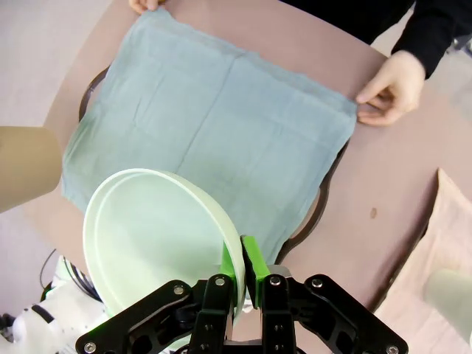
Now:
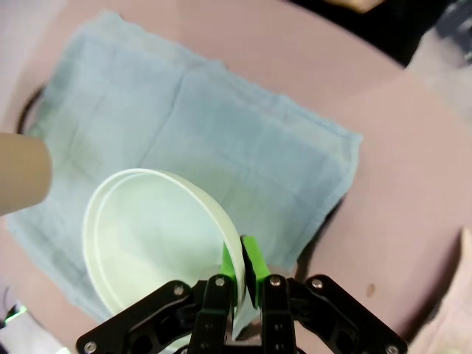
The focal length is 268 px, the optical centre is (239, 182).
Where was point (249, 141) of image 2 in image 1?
[282, 106]
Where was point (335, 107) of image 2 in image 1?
[338, 83]
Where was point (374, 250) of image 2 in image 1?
[373, 181]
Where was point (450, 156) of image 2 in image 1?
[424, 116]
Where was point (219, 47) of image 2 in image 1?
[254, 42]
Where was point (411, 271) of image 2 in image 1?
[402, 198]
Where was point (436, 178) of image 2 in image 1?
[414, 131]
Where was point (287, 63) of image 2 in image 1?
[303, 53]
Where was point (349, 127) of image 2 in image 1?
[349, 96]
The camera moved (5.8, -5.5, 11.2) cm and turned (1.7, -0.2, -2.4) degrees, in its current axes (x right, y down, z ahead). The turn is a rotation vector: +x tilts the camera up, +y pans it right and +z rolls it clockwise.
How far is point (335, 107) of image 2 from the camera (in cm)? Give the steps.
Match in image 1: (338, 83)
Lens distortion: too large to triangulate
Depth ≈ 26.8 cm
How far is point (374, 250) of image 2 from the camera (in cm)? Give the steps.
Match in image 1: (373, 181)
Lens distortion: too large to triangulate
Depth ≈ 25.9 cm
